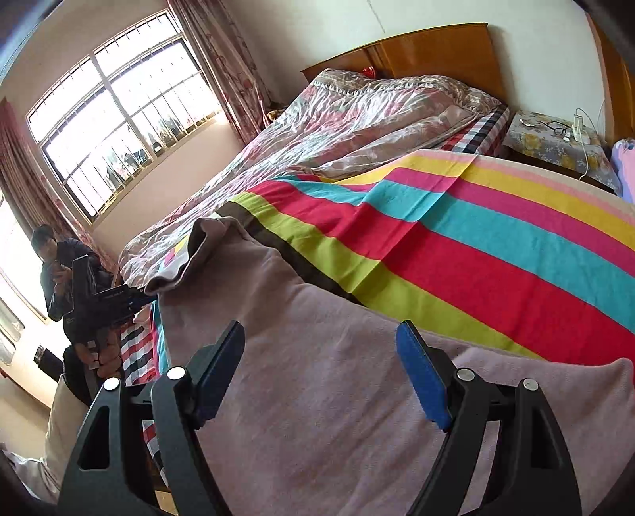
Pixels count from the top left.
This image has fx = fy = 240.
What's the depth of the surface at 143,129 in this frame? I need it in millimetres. 1482 millimetres
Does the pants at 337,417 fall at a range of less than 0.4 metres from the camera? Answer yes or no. Yes
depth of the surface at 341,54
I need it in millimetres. 1243 millimetres
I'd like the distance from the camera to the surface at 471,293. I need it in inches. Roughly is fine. 7 inches
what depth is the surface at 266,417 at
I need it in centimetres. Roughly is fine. 18 centimetres
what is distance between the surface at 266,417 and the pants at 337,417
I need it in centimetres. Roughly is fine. 7 centimetres
